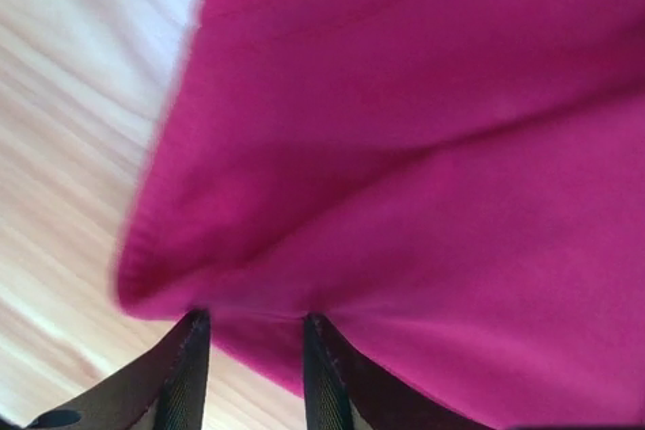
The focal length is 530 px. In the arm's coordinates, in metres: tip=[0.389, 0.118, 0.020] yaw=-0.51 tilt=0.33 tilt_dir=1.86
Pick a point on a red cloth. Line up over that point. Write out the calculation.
Red cloth: pixel (422, 137)
Going straight down, the gripper lands at: (259, 309)
Error right in the image ≈ 0.036 m
Error up in the image ≈ 0.057 m
Image right, in the arm's axes = (cos(yaw), sin(yaw)) = (cos(-0.51), sin(-0.51)) = (0.873, -0.488)
Image up, in the arm's axes = (-sin(yaw), cos(yaw)) = (0.488, 0.873)
Move = error right * image right + error up * image up = 0.036 * (0.873, -0.488) + 0.057 * (0.488, 0.873) = (0.059, 0.032) m
Goal = tip + move = (0.389, 0.118) + (0.059, 0.032) = (0.448, 0.150) m
Length of the move = sqrt(0.059^2 + 0.032^2) = 0.067 m
Already lined up (within 0.02 m)? 0.067 >= 0.02, so no
